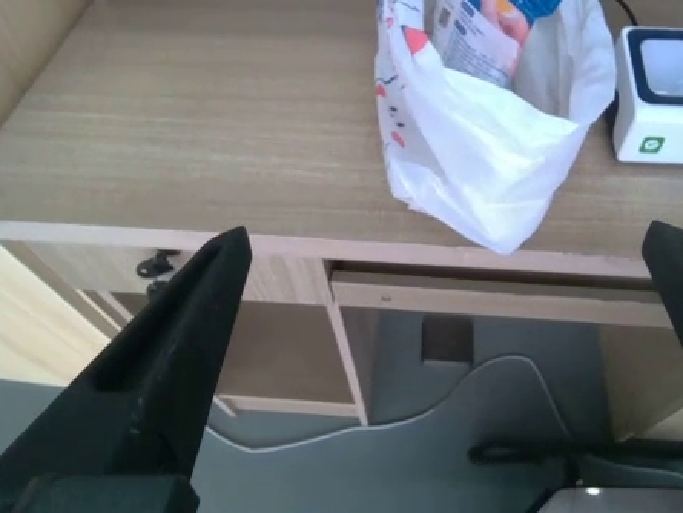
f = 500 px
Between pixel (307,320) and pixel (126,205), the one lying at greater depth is pixel (307,320).
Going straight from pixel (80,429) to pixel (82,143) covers 482 millimeters.
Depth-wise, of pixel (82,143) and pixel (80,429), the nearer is pixel (80,429).
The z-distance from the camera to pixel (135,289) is 564 millimeters.
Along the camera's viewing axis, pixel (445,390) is 1025 millimeters out.
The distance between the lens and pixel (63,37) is 607 millimeters.
